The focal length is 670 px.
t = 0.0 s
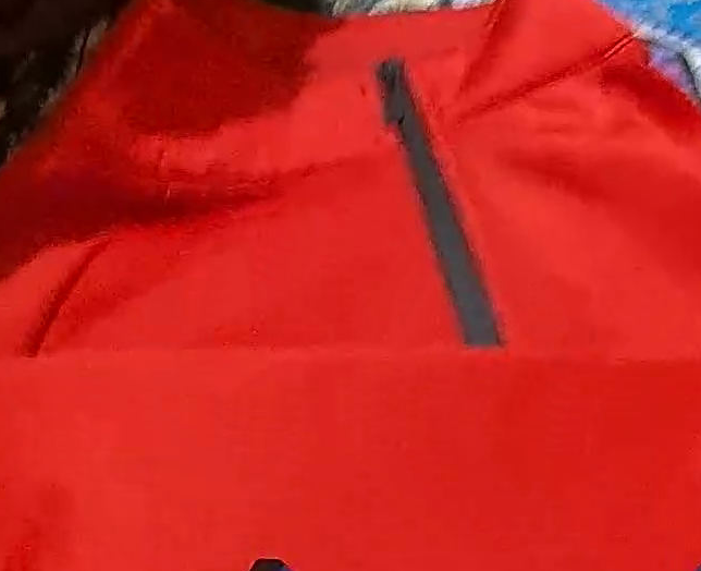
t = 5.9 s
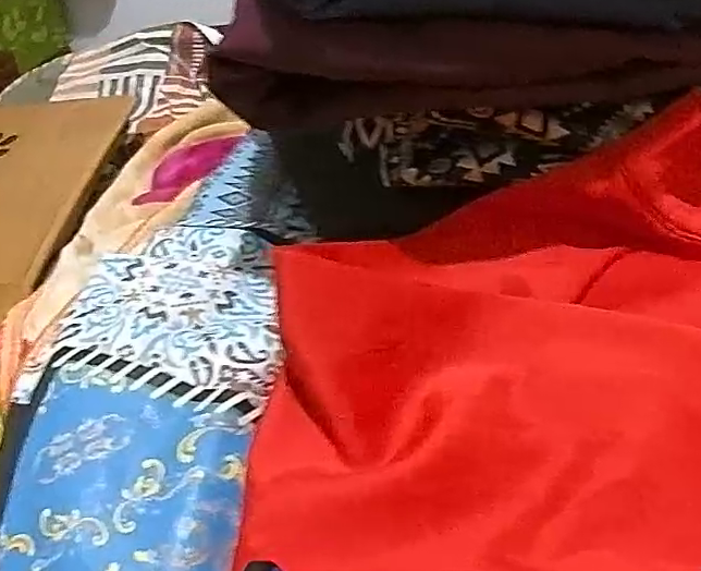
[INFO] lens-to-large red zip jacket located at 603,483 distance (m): 0.207
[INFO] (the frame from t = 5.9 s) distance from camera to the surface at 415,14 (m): 0.254
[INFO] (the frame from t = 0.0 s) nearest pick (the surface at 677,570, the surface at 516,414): surface at 677,570
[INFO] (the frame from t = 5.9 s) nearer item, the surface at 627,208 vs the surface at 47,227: surface at 627,208
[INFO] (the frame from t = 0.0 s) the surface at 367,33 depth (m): 0.276
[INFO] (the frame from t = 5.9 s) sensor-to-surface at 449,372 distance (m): 0.257
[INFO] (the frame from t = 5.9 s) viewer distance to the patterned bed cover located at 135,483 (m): 0.236
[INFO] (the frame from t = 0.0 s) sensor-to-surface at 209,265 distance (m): 0.212
